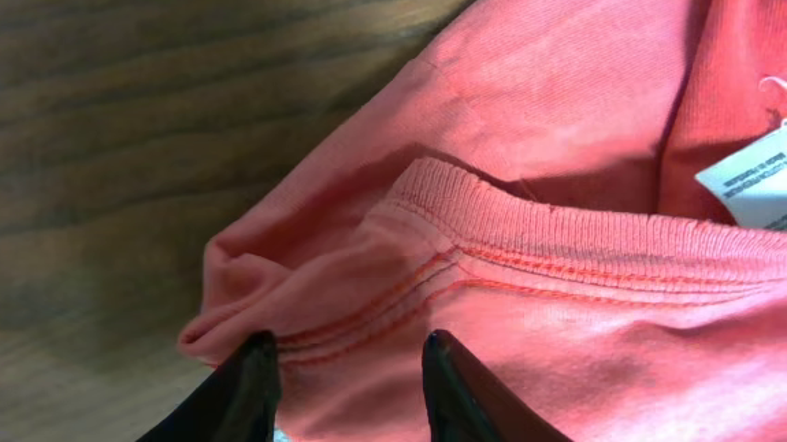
> For someone facing the lens head-on, which arm, right or left, would have to reach across their body to touch the white neck tag seen at (746, 179)?
[A] left [B] right
B
> Should a hand pushing the white neck tag seen at (746, 179) toward the gripper rest on its right side, camera's view?
[A] no [B] yes
B
